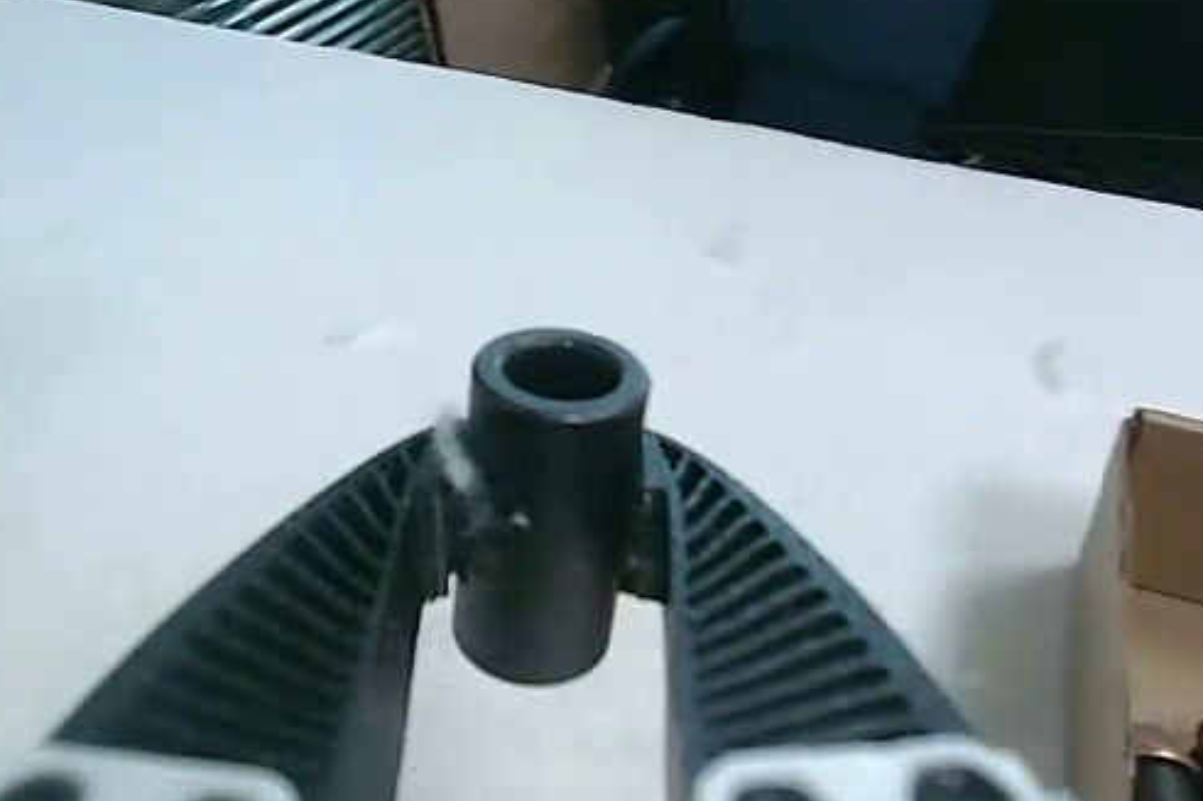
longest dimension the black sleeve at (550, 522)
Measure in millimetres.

41

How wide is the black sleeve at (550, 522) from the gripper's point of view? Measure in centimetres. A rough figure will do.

2

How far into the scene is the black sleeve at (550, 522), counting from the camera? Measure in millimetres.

119

